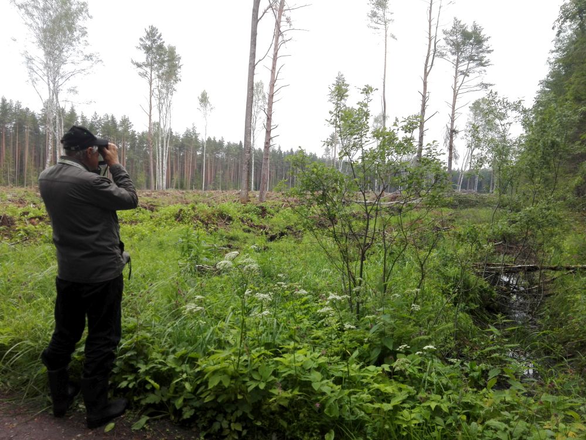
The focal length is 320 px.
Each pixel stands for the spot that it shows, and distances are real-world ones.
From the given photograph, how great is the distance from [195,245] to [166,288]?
79.5 inches

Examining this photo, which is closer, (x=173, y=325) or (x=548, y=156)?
(x=173, y=325)

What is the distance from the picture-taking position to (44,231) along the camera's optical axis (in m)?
7.67

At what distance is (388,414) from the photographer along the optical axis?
2.40 metres

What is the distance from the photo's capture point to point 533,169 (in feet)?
21.6

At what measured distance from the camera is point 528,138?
653 centimetres

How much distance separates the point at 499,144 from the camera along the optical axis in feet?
23.1

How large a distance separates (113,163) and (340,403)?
9.04 feet

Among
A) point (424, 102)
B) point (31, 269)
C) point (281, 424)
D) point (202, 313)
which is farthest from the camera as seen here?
point (424, 102)

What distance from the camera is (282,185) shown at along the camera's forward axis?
4645mm

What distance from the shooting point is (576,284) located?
5.93 metres

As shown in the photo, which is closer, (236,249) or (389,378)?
(389,378)

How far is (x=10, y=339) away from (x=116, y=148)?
2224 millimetres

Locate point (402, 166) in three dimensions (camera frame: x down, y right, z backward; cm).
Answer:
(-71, 146, -425)

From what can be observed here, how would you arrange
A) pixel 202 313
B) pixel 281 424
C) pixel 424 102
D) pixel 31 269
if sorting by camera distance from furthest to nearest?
pixel 424 102 > pixel 31 269 > pixel 202 313 > pixel 281 424

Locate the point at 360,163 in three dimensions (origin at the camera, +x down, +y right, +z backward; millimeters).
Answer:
(-778, 932, -4430)

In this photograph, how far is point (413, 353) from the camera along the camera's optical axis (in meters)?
3.43

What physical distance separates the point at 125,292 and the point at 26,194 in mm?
13324

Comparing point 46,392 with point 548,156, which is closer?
point 46,392

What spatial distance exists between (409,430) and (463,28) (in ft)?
94.9

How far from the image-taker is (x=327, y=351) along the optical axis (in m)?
3.10

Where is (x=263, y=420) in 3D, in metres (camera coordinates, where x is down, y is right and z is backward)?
(1.57, -0.23, -2.51)

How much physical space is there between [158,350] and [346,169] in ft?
11.1
